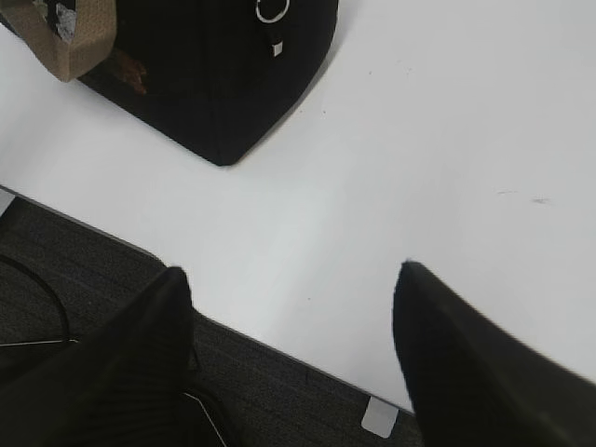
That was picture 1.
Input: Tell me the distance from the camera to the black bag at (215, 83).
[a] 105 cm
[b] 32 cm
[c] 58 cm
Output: [b] 32 cm
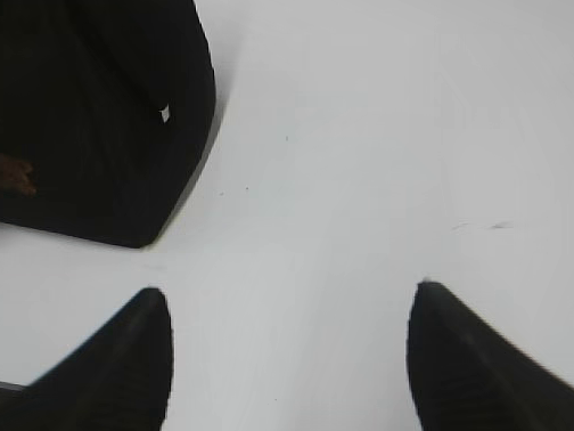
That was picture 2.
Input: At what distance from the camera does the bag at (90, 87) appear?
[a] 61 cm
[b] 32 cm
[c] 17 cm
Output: [b] 32 cm
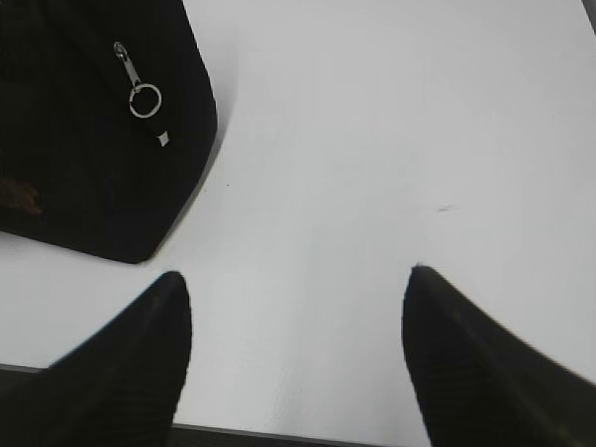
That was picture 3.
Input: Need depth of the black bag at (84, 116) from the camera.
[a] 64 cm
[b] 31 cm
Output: [b] 31 cm
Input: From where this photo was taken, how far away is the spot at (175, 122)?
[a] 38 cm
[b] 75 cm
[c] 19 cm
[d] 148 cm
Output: [a] 38 cm
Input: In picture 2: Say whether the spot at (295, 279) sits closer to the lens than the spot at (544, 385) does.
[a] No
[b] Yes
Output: [a] No
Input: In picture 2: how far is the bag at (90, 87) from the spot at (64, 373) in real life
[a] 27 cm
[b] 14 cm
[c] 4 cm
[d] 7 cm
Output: [a] 27 cm
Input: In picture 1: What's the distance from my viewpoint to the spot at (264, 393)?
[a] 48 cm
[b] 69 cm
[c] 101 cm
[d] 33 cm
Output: [c] 101 cm
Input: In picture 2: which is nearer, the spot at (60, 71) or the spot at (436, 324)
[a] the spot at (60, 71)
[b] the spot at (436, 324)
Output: [b] the spot at (436, 324)
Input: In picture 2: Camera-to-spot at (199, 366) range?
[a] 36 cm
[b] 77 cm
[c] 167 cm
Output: [a] 36 cm
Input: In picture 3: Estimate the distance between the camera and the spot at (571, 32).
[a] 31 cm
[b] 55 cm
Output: [b] 55 cm
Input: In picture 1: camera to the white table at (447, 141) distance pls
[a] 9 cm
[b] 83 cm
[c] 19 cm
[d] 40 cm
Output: [d] 40 cm
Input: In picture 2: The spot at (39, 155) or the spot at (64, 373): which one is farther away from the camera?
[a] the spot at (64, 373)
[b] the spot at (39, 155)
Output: [b] the spot at (39, 155)
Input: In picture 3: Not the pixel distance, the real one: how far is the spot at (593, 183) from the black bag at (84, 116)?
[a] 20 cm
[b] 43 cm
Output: [b] 43 cm
